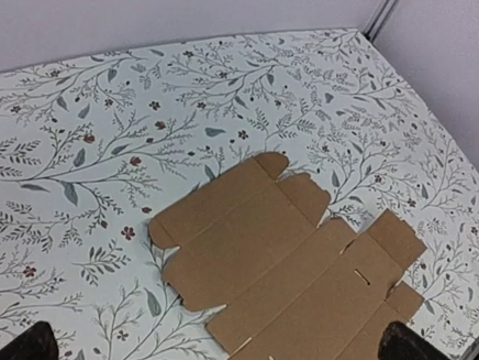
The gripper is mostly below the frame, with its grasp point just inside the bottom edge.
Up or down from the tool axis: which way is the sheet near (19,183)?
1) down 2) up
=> 1
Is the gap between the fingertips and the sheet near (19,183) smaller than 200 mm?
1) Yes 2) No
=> 2
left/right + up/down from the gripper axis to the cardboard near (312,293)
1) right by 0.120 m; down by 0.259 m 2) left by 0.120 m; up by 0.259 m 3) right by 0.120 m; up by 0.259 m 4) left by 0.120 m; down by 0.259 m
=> 1
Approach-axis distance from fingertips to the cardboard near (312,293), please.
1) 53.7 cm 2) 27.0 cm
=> 2
